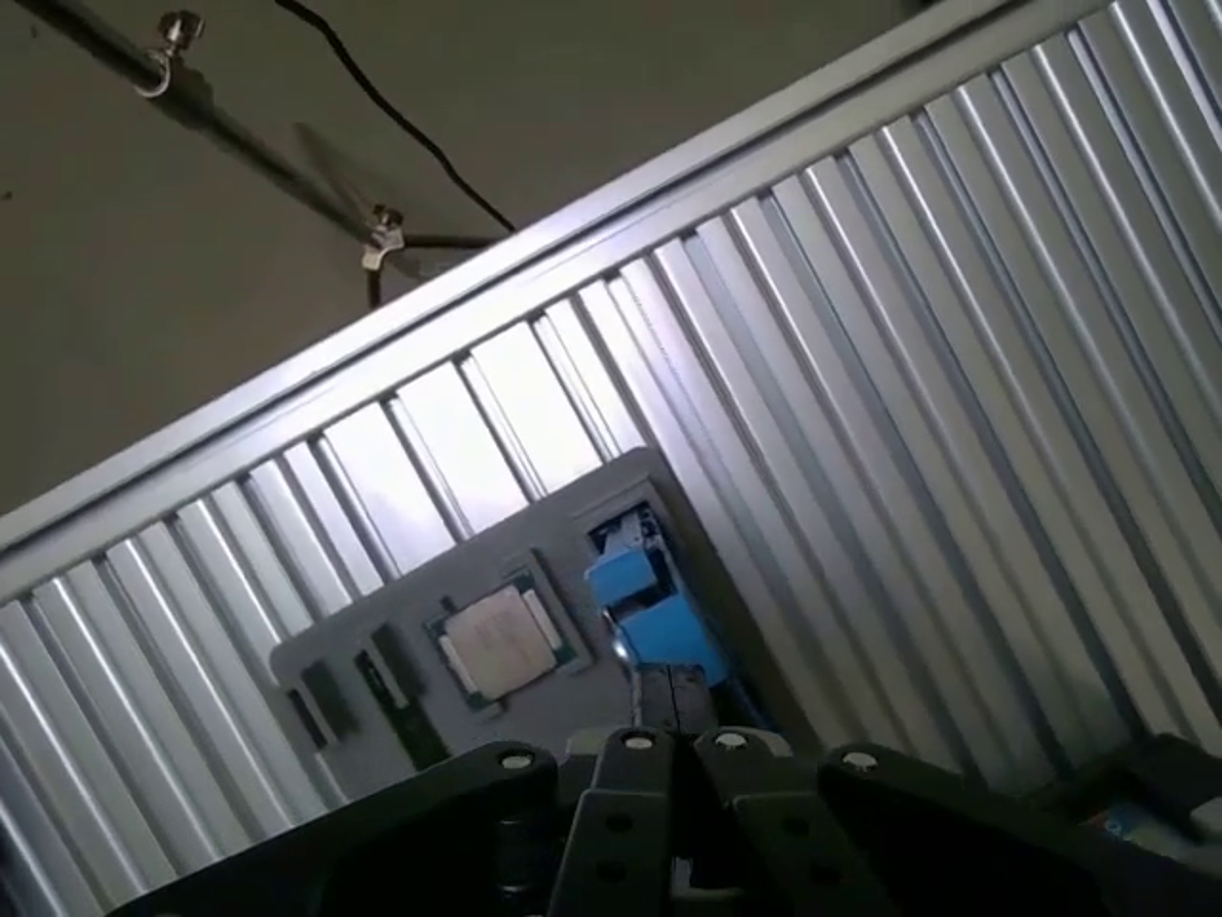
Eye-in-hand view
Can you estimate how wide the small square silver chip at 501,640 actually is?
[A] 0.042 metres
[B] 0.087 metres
A

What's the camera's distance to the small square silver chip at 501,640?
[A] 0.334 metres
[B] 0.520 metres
A

